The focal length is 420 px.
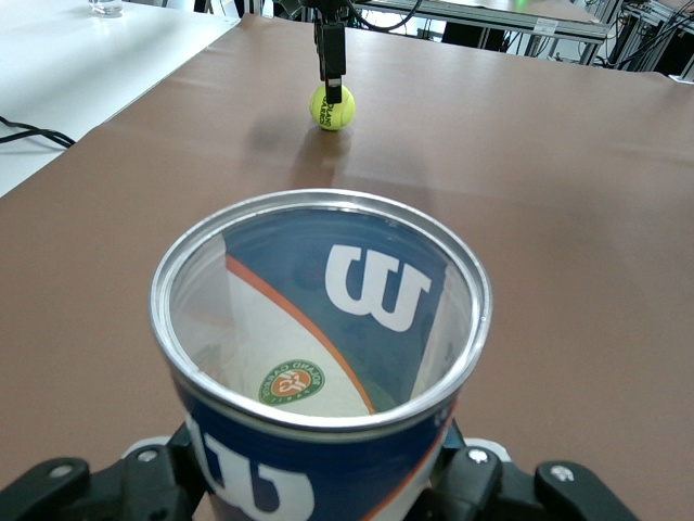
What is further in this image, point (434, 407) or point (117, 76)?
point (117, 76)

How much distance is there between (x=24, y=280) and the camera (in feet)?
1.169

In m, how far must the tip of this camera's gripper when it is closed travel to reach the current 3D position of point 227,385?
0.041

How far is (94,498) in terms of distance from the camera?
0.102 meters

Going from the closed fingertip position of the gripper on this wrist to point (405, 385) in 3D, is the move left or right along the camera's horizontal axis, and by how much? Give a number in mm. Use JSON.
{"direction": "right", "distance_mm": 30}

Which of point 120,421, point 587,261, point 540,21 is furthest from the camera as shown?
point 540,21

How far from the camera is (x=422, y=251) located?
136 mm

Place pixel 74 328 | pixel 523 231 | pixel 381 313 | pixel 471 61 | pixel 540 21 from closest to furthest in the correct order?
pixel 381 313 → pixel 74 328 → pixel 523 231 → pixel 471 61 → pixel 540 21

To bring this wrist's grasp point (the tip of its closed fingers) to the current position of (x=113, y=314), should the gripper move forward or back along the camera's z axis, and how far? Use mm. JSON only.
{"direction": "forward", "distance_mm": 175}

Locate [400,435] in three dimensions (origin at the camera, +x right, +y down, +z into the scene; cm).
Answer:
(1.1, 3.6, 8.8)

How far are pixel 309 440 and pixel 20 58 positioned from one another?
97.1cm

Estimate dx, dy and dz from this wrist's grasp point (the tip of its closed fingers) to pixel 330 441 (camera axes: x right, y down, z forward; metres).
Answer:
(0.006, -0.027, -0.081)

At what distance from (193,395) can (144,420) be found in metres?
0.226

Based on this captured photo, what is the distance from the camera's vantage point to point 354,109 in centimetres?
63.6

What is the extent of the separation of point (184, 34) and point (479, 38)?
132.9 cm

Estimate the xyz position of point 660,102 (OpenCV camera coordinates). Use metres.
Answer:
(0.693, -0.363, 0.930)

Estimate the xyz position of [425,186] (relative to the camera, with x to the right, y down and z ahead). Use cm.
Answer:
(9.7, -10.2, 54.5)

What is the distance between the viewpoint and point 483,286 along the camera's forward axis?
0.376 feet

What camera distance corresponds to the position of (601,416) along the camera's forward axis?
314 mm

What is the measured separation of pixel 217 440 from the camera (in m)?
0.093

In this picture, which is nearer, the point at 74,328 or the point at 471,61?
the point at 74,328

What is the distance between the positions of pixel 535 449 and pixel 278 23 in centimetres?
117.8

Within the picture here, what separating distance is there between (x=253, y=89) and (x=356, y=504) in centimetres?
75.7

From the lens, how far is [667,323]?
39.6 cm

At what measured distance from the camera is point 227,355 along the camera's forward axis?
0.149 meters

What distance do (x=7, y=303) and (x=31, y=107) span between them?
41.6cm

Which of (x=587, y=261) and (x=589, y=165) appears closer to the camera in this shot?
(x=587, y=261)
